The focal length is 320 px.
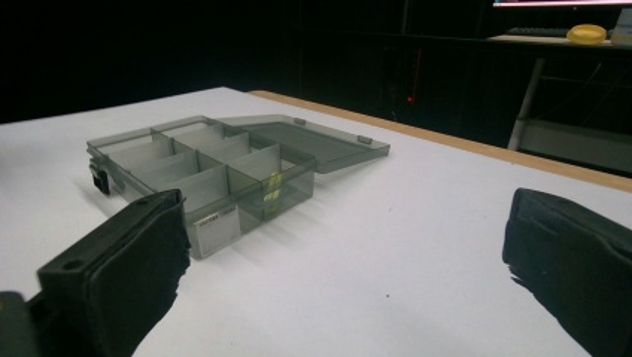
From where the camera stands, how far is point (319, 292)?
207 millimetres

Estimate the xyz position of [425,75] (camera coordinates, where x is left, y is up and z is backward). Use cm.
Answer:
(-61.8, 58.4, -180.0)

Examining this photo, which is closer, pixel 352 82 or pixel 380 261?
pixel 380 261

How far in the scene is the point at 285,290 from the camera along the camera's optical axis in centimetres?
20.8

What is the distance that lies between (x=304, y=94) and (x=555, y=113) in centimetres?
123.5

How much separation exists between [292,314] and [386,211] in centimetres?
13.5

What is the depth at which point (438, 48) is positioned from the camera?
1.122 meters

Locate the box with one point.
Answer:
(201,168)

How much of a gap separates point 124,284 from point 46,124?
58.6 cm

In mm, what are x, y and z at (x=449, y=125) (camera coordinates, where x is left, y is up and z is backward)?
(-709, 284, -1700)

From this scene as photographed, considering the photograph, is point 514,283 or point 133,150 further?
point 133,150

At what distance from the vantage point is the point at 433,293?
0.679ft

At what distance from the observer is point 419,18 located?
165.8 cm

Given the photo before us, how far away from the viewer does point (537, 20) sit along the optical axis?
1.405 m

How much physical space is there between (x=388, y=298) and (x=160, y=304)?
0.529ft

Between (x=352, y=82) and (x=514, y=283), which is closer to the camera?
(x=514, y=283)

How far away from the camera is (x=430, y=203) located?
30.5cm

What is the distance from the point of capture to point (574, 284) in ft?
0.220
